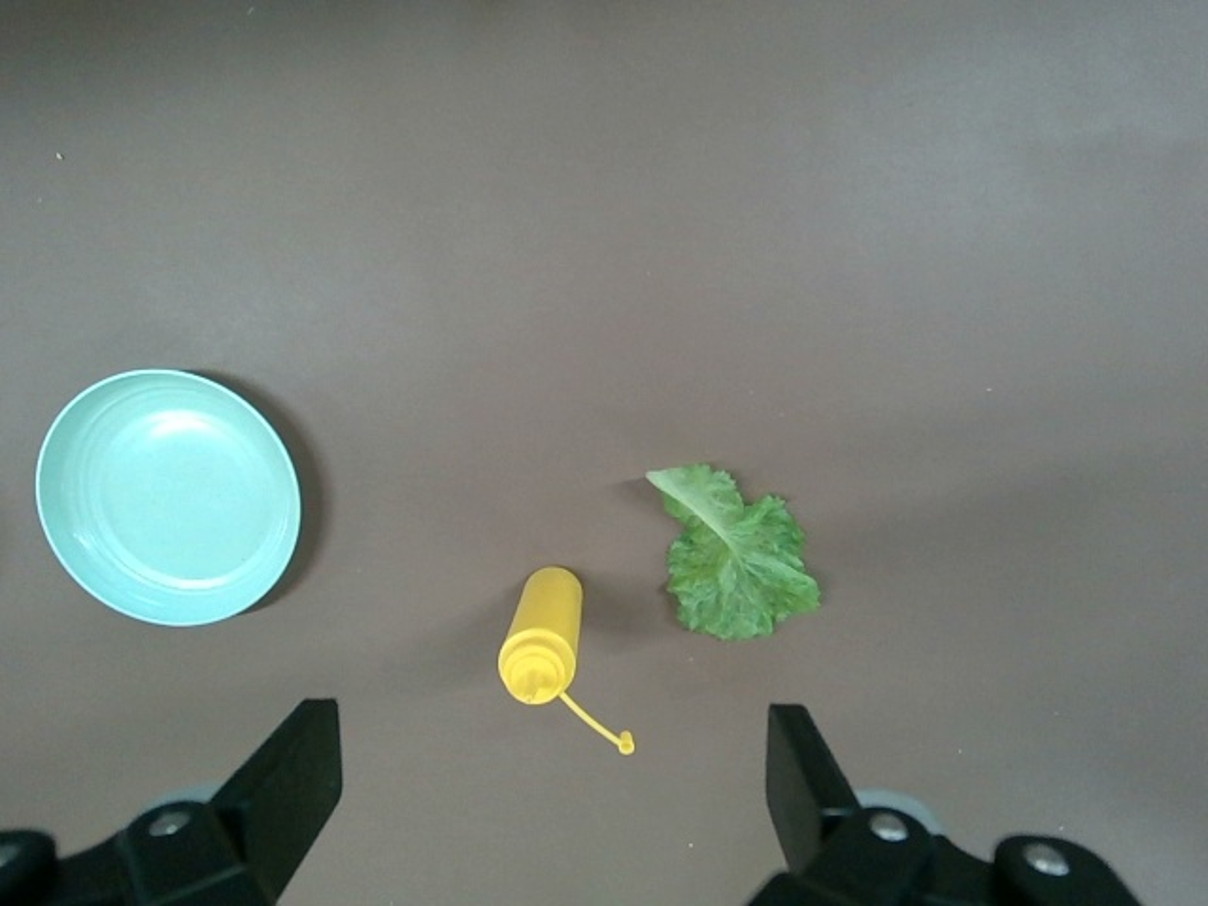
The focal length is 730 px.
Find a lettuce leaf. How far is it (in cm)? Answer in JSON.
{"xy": [740, 565], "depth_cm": 56.3}
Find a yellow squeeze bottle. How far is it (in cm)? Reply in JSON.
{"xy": [542, 633], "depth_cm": 45.3}
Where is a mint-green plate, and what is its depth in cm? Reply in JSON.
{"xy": [165, 497], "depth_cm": 56.7}
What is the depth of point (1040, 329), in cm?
55.4
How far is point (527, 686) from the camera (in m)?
0.437
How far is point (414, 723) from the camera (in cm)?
60.5
